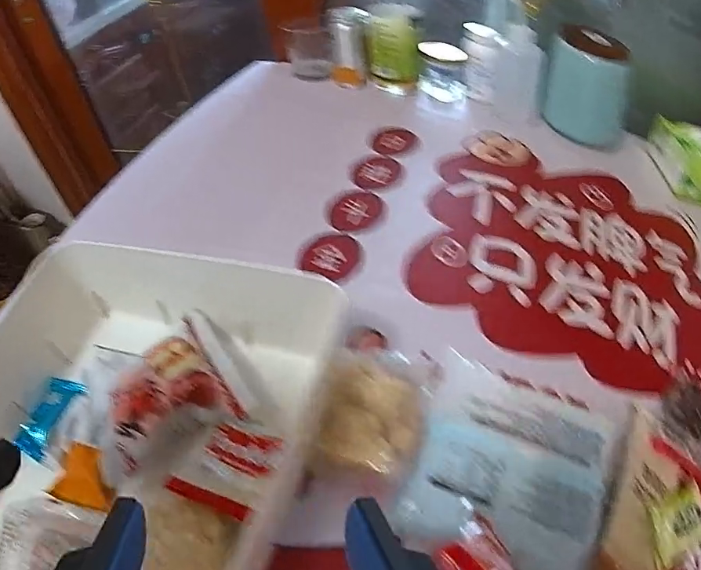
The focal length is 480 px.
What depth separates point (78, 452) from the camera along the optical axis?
28.5 cm

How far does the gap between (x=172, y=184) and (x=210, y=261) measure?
260 mm

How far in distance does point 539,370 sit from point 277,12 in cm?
63.4

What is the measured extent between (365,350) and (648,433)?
8.80 inches

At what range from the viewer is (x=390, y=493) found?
285 millimetres

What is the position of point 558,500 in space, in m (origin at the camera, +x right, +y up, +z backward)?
(0.135, -0.122, -0.256)

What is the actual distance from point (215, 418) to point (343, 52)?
20.88 inches

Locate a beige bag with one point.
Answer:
(651,519)

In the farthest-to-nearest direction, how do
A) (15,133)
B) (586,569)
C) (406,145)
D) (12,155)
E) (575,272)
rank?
1. (12,155)
2. (15,133)
3. (406,145)
4. (575,272)
5. (586,569)

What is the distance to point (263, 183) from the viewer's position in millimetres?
508

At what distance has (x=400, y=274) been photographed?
0.412 meters

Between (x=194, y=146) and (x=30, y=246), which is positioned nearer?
(x=194, y=146)

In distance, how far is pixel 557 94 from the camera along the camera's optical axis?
0.536m

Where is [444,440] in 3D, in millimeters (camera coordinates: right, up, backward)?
(60, -92, -283)

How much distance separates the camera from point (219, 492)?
0.253m

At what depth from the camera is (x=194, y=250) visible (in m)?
0.446

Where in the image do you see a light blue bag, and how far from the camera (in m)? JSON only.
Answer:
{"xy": [518, 456], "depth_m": 0.274}

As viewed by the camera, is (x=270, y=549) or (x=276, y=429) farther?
(x=276, y=429)

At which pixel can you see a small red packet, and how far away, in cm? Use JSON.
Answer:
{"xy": [479, 558], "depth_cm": 22.2}

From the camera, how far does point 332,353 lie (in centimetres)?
27.1
